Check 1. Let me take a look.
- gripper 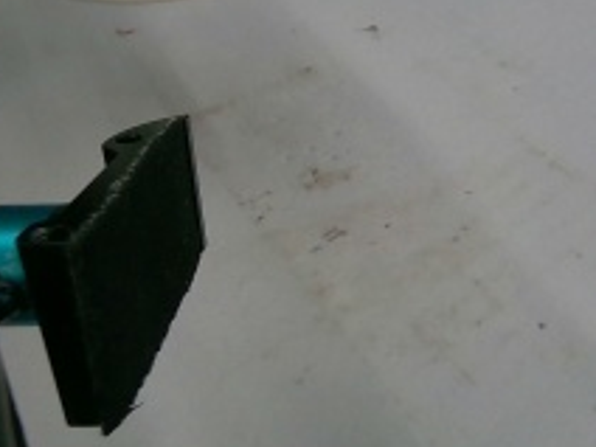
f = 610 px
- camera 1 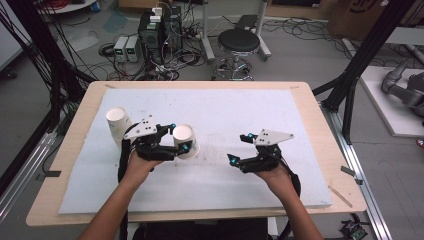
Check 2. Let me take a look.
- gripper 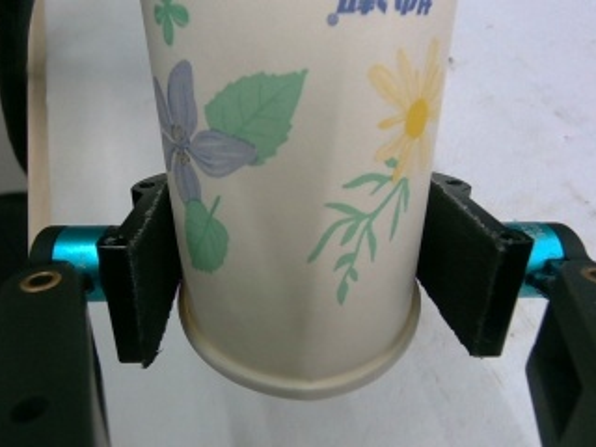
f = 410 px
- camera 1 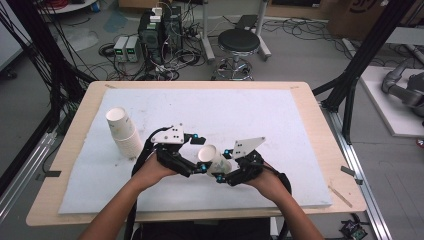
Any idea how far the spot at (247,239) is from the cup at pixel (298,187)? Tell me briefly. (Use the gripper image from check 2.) Roughly 0.6 inches.
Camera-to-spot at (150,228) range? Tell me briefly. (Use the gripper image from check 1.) The spot at (150,228) sits about 3.7 inches away.
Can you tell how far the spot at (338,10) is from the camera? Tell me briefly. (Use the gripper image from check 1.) Approximately 13.5 inches.
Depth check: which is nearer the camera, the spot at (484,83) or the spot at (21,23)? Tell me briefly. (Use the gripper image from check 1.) The spot at (484,83) is the nearer one.
